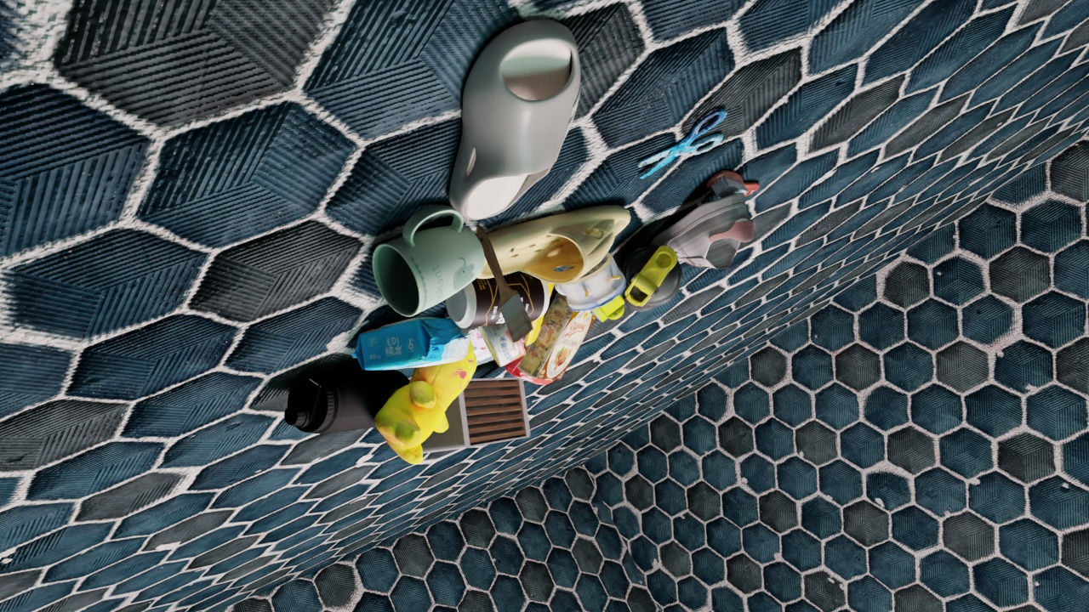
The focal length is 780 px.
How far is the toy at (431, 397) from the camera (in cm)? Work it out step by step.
Edge pixels: (472, 346), (390, 447)
Physical span across the view ≈ 19.0 cm
Span in pixels = √((472 - 390)² + (447 - 346)²) = 130 px
Depth = focal length · physical span / span in pixels = 780 · 19.0 / 130 = 114.0 cm
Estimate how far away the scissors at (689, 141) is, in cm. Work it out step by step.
Edge pixels: (639, 177), (725, 117)
Physical span across the view ≈ 13.2 cm
Span in pixels = √((725 - 639)² + (177 - 117)²) = 105 px
Depth = focal length · physical span / span in pixels = 780 · 13.2 / 105 = 98.1 cm
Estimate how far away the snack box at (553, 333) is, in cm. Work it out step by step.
Edge pixels: (564, 298), (520, 377)
Physical span across the view ≈ 15.3 cm
Span in pixels = √((564 - 520)² + (377 - 298)²) = 90 px
Depth = focal length · physical span / span in pixels = 780 · 15.3 / 90 = 132.6 cm
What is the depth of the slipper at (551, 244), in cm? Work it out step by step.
Edge pixels: (494, 251), (631, 217)
Physical span across the view ≈ 18.4 cm
Span in pixels = √((631 - 494)² + (251 - 217)²) = 141 px
Depth = focal length · physical span / span in pixels = 780 · 18.4 / 141 = 101.8 cm
